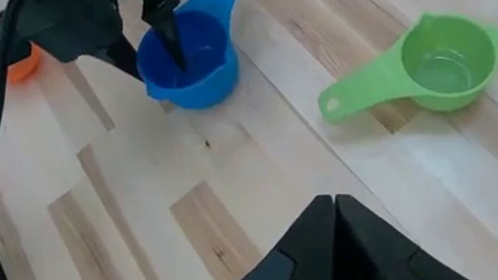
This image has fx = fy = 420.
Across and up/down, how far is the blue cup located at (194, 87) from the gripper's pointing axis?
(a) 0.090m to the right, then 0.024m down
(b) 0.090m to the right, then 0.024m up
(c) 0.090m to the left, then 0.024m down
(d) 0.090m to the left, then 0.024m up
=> c
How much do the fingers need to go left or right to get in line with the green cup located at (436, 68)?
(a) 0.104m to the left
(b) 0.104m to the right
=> b
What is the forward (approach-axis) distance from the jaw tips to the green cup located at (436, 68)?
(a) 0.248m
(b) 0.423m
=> a
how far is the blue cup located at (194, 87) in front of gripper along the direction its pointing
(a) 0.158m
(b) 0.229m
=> b
